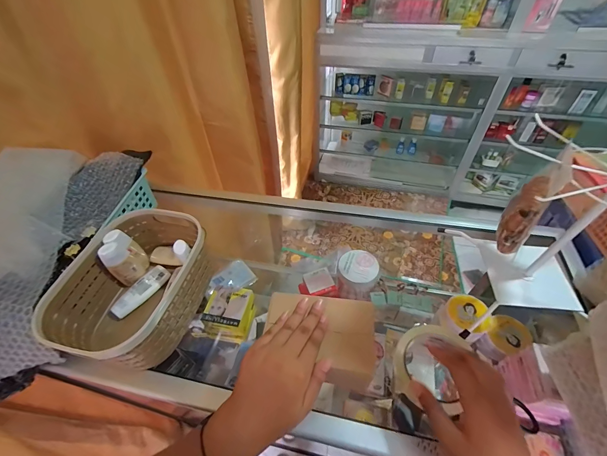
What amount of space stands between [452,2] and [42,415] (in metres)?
2.131

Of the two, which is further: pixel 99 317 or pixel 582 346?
pixel 99 317

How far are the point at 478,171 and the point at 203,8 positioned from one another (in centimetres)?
174.5

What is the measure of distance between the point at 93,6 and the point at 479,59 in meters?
1.530

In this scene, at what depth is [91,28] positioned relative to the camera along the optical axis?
1.597 feet

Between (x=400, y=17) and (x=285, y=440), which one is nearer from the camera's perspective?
(x=285, y=440)

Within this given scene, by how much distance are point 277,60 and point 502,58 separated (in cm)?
106.0

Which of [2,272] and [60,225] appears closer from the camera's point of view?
[2,272]

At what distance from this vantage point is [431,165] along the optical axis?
2.010 m

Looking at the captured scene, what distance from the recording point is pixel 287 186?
147.8 centimetres

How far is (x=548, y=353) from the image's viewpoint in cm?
35.2

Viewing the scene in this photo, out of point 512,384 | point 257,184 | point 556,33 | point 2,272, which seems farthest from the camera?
point 556,33

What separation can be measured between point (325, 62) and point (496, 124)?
1000 mm

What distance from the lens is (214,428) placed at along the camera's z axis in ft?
0.914

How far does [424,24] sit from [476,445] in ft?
5.854

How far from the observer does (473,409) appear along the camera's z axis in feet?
0.838

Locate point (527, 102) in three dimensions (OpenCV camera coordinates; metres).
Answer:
(1.176, -0.658, 1.465)

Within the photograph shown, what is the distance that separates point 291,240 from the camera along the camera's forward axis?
1765mm

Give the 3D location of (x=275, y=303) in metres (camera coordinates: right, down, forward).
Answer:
(-0.036, 0.096, 0.355)

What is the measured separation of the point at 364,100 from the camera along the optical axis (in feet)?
5.493

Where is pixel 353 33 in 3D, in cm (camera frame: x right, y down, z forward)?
(28.3, -109.5, 157.0)

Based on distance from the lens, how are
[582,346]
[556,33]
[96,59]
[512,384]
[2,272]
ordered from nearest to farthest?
[582,346] → [2,272] → [512,384] → [96,59] → [556,33]

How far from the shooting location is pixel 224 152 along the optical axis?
2.840 ft
